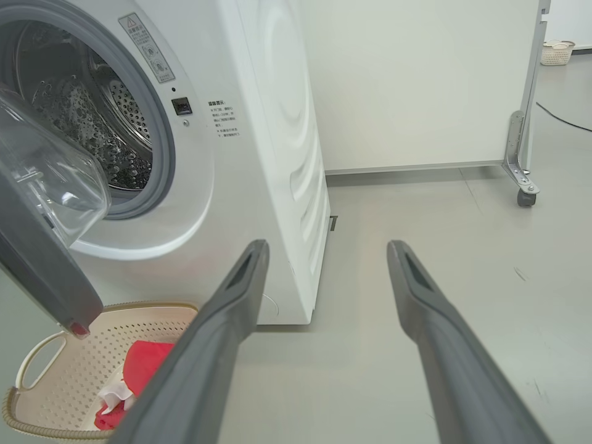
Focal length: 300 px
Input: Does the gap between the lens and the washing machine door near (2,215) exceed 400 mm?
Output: no
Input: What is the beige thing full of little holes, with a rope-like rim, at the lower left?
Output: It is a laundry basket.
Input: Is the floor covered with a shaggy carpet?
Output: No, the floor is smooth and grey.
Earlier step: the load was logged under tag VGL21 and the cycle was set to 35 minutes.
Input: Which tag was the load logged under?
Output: The load was logged under tag VGL21.
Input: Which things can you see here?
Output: Washing machine, two baskets, red and white cloth, white panel on a wheeled stand, gripper fingers
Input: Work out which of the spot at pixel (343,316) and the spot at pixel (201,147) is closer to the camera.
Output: the spot at pixel (201,147)
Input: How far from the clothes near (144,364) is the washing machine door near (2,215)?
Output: ~314 mm
